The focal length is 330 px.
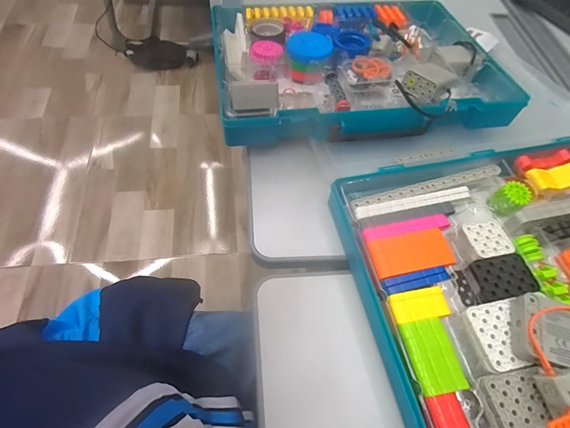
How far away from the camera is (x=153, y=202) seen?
1.036 metres

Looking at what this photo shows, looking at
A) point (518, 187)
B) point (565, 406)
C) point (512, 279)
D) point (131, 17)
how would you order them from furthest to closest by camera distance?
point (131, 17) > point (518, 187) > point (512, 279) > point (565, 406)

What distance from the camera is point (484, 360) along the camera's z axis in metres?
0.271

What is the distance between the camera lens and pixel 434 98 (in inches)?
16.10

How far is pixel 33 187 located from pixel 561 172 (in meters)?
1.274

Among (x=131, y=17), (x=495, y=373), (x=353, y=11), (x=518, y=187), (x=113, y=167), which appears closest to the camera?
(x=495, y=373)

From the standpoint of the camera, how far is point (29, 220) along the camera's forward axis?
3.219 feet

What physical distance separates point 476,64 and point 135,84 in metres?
1.252

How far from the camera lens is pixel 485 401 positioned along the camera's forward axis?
25.7cm

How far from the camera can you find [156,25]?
1.485m

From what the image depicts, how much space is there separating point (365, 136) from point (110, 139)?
1.108m

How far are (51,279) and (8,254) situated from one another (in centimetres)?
21.7

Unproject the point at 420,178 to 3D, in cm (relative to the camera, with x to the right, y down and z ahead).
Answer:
(14.3, -3.8, 36.2)

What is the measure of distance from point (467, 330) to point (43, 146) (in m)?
1.375

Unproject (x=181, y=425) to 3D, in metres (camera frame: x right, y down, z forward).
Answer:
(-0.058, 0.117, 0.177)

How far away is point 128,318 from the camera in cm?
42.5

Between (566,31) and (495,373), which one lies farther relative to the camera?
(566,31)

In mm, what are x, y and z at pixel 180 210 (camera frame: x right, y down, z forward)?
(-343, -12, 1039)

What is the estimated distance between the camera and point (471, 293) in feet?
0.970

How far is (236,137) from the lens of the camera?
35.9cm

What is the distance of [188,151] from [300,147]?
848 millimetres

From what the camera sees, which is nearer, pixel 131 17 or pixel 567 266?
pixel 567 266

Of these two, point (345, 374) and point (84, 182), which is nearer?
point (345, 374)
